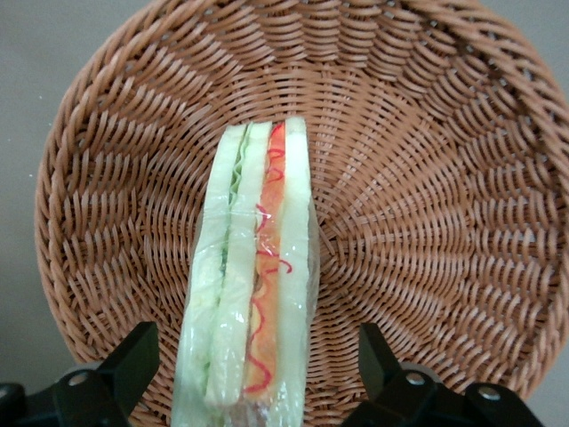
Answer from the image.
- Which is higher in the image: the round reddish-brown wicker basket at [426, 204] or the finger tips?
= the round reddish-brown wicker basket at [426, 204]
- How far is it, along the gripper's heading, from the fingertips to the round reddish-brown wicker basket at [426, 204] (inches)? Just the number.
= 2.2
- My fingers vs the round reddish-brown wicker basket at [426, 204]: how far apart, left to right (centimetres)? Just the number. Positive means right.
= +9.7
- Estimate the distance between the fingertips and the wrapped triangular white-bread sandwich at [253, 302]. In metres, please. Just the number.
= 0.035
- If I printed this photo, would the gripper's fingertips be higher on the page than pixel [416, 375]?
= yes
